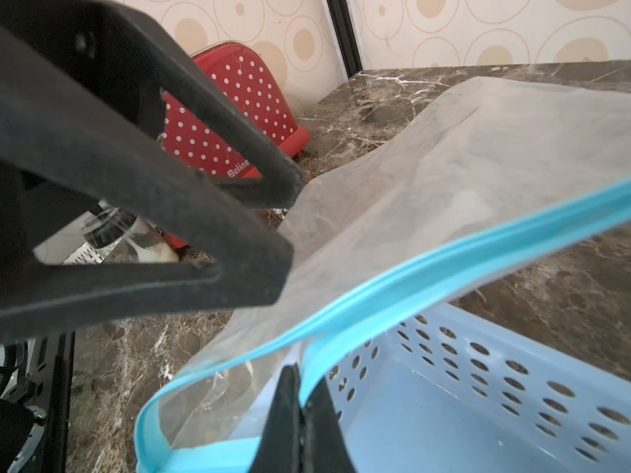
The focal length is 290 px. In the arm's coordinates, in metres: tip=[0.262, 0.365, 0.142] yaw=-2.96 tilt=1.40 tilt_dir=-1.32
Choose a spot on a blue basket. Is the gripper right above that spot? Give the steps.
Blue basket: pixel (452, 395)
Where the gripper would land: (303, 378)
Offset right in the picture ≈ 0.050 m
Offset up in the picture ≈ 0.036 m, ignoring height (the point only appears below the landing spot because of the viewpoint)
Picture right, in the arm's axes = (cos(yaw), sin(yaw)) = (cos(-2.96), sin(-2.96)) = (-0.984, -0.181)
Picture up, in the arm's axes = (-sin(yaw), cos(yaw)) = (0.181, -0.984)
Move = offset right · picture right + offset up · picture up = 0.050 · (-0.984, -0.181) + 0.036 · (0.181, -0.984) = (-0.043, -0.044) m
Target = tip + move = (0.262, 0.365) + (-0.043, -0.044) = (0.219, 0.321) m
Distance to move = √((-0.043)² + (-0.044)²) = 0.062 m
Lined up (within 0.02 m)? 0.062 ≥ 0.02, so no
